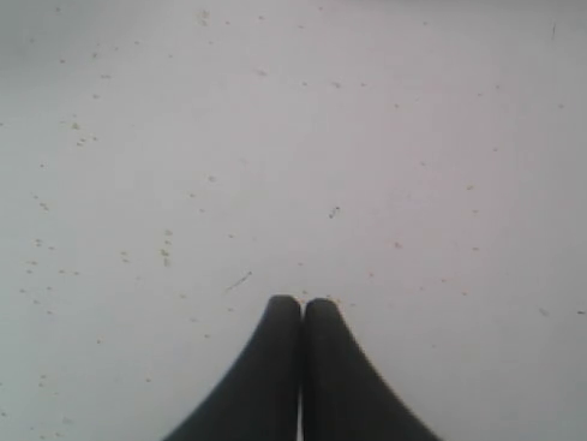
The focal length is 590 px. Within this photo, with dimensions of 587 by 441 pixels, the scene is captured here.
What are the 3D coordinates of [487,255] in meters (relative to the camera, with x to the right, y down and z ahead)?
(0.106, 0.019, 0.321)

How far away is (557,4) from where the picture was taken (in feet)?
1.10

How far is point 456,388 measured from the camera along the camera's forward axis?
314 mm

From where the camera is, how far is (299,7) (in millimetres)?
337

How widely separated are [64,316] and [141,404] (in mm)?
62

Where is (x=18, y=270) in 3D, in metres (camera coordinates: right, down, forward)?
(-0.148, 0.027, 0.325)

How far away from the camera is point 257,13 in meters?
0.34

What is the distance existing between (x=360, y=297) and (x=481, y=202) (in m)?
0.09

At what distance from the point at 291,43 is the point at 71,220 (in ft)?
0.51

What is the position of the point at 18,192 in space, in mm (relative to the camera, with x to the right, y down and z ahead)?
(-150, -15, 329)

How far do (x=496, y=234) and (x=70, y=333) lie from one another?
23.5cm

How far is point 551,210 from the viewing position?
12.69 inches

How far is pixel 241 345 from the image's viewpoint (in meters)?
0.32

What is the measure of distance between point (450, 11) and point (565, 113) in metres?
0.09

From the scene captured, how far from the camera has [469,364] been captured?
1.033 feet

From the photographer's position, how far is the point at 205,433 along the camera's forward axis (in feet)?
0.25

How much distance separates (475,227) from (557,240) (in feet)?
0.14

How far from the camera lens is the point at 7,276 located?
32.5 cm
